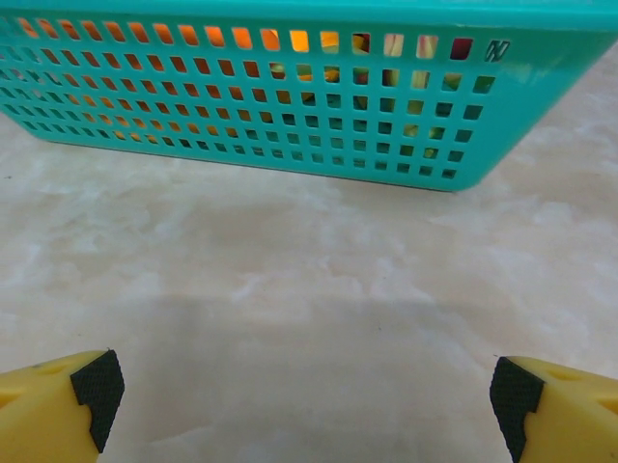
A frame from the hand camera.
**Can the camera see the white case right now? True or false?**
false

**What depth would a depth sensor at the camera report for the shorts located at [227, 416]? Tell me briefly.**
I can't find the shorts in this picture.

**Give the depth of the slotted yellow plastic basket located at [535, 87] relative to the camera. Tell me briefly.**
I don't see a slotted yellow plastic basket.

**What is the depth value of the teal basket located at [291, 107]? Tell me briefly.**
The distance between the lens and the teal basket located at [291, 107] is 162 mm.

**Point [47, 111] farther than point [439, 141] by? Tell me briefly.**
Relative to point [439, 141], point [47, 111] is further back by 48 mm.

